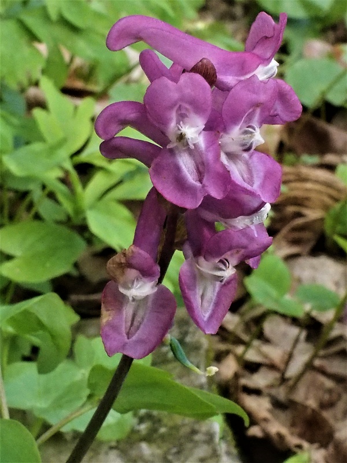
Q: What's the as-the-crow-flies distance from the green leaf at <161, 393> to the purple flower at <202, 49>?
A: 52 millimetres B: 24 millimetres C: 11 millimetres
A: A
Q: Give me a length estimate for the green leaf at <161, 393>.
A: 25 millimetres
